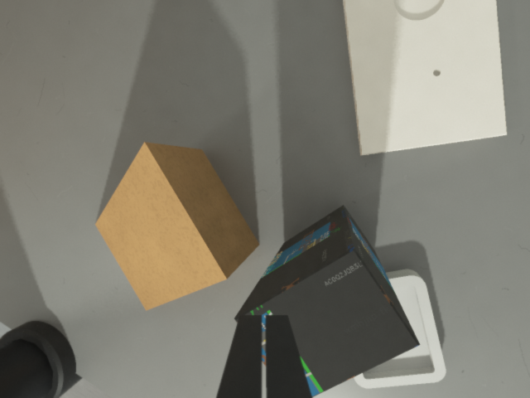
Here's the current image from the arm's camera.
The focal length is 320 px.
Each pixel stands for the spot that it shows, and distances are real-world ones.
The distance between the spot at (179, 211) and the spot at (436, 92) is 20.2 cm.
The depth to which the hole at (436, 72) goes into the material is 0.4 cm.
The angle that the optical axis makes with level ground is 76°.
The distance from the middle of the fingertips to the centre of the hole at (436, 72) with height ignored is 14.8 cm.
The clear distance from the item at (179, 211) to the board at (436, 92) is 11.4 cm.
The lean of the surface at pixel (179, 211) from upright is 57°.
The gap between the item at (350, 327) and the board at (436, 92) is 4.3 cm.
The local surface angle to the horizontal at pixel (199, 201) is 90°.
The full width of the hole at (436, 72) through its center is 0.5 cm.
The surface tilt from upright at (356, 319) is 90°.
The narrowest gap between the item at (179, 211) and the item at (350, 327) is 2.2 cm.
